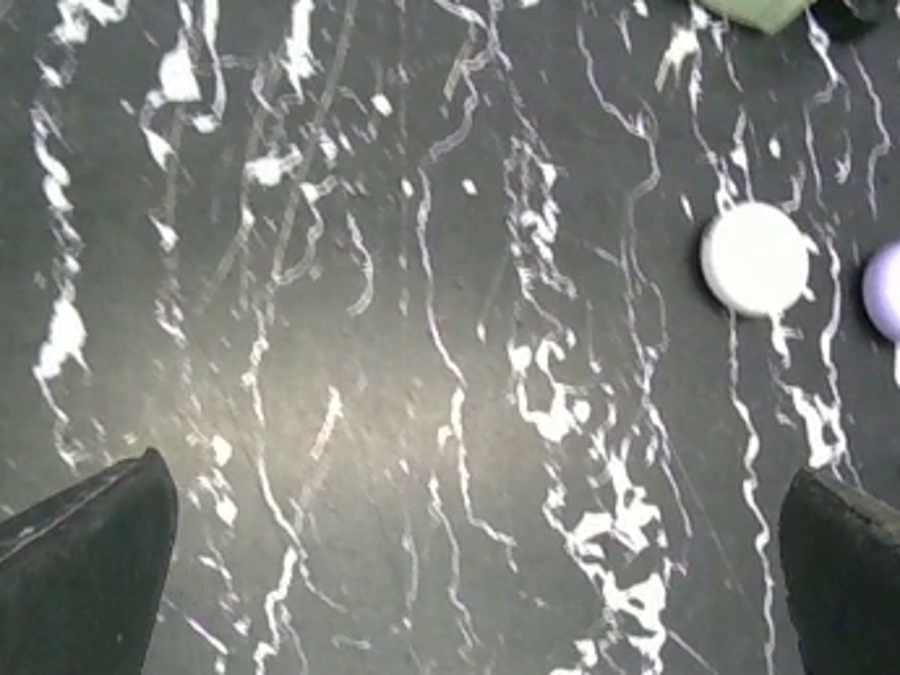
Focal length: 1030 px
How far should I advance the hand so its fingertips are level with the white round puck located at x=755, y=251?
Approximately 23.9 cm.
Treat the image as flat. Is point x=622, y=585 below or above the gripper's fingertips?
In the image, point x=622, y=585 is below the gripper's fingertips.
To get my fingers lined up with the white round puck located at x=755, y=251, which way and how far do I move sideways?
Looks like 11.8 cm to the right.
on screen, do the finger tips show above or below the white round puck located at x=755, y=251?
In the image, the finger tips are below the white round puck located at x=755, y=251.
